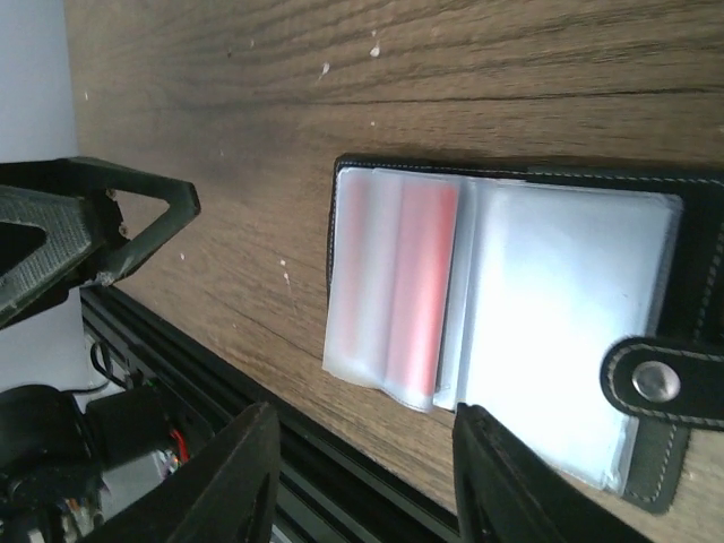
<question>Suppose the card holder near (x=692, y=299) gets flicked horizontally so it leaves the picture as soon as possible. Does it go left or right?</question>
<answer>right</answer>
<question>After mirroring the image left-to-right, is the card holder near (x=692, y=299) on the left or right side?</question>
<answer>left</answer>
